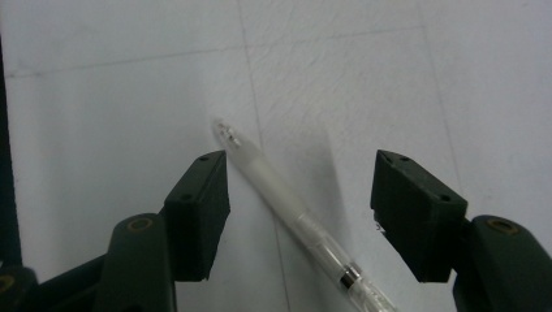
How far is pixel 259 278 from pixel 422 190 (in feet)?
0.275

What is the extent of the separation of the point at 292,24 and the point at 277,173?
0.243 feet

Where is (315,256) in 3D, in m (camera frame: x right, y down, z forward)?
(0.018, 0.046, 0.129)

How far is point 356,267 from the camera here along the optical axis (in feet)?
0.420

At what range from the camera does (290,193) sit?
0.430 feet

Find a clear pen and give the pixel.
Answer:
(293,216)

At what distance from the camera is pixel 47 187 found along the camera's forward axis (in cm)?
12.3

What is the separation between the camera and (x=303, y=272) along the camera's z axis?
129 mm

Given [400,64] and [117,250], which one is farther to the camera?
[400,64]

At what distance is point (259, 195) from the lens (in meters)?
0.130

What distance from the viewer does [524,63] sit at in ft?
0.489

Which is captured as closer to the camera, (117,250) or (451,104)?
(117,250)

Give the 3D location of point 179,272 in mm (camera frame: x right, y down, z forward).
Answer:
(-25, 30, 73)

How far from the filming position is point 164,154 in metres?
0.128

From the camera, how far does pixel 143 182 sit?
126mm

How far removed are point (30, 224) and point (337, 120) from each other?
0.144 metres

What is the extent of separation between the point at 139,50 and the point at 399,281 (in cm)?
16.3

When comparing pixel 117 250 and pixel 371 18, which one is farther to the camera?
pixel 371 18
